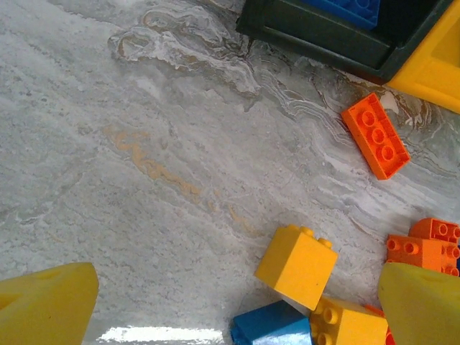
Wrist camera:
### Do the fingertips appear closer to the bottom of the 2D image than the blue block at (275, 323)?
No.

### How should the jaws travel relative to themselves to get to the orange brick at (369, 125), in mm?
Roughly 104 mm right, 10 mm up and 148 mm forward.

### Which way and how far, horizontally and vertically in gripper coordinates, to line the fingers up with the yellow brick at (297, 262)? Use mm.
In the gripper frame, pointing the fingers straight at the yellow brick at (297, 262) calls for a shift of 37 mm right and 51 mm down.

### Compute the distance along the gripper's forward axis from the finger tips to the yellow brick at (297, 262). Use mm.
Roughly 62 mm ahead of the tips.

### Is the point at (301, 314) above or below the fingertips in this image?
The point at (301, 314) appears below the fingertips in the image.

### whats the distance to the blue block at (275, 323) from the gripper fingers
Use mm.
About 98 mm straight-line.

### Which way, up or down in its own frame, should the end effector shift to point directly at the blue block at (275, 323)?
To aim directly at the blue block at (275, 323), the end effector must shift, in its own frame, down.

